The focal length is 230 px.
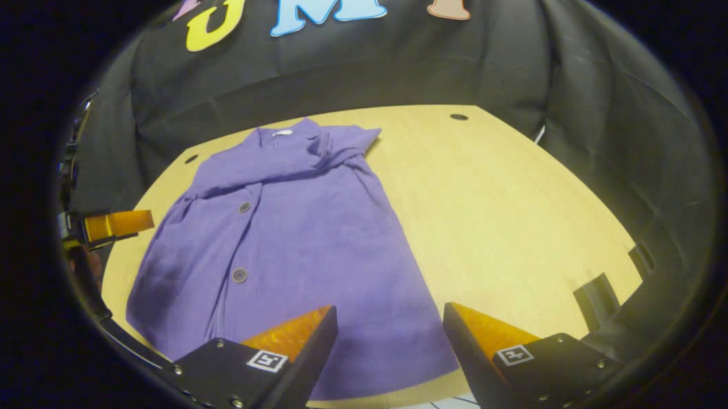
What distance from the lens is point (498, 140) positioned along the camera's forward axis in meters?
0.43

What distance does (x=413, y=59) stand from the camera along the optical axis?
1.739ft

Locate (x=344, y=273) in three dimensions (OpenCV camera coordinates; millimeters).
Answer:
(-22, 84, 225)

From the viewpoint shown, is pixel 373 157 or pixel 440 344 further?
pixel 373 157

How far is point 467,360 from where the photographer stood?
8.0 cm

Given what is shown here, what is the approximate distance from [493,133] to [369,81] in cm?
41.0

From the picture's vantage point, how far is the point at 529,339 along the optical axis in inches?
2.65

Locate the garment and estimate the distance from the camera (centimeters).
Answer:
(289, 231), 28.1 centimeters

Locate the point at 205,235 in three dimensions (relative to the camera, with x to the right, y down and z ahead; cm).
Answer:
(-25.9, 5.4, 28.7)

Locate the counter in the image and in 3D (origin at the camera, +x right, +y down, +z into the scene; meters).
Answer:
(508, 210), at (0.209, 0.009, 0.270)

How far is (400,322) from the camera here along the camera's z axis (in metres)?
0.17

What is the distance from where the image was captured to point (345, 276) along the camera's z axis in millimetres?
222

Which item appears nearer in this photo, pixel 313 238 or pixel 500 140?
pixel 313 238

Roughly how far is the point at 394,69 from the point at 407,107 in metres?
0.15

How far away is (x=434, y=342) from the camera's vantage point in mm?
154

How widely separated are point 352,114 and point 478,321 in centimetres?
66.8

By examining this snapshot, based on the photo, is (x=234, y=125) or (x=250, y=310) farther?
(x=234, y=125)

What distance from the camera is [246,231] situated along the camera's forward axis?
28.9 cm

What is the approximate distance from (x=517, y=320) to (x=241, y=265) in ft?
1.08
